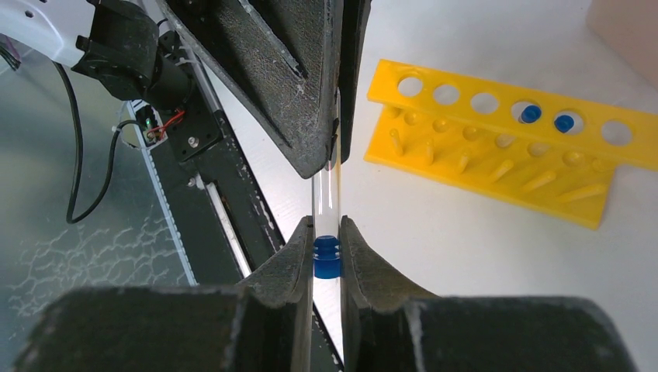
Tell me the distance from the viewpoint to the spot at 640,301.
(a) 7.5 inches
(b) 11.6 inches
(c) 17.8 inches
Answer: b
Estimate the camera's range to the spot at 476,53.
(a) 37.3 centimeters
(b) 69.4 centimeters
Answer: a
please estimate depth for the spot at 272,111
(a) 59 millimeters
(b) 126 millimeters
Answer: b
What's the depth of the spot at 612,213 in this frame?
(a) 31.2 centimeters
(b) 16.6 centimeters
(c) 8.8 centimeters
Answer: a
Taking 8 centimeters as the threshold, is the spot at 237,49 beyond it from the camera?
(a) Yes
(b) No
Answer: a
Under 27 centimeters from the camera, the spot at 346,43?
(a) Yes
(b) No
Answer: a
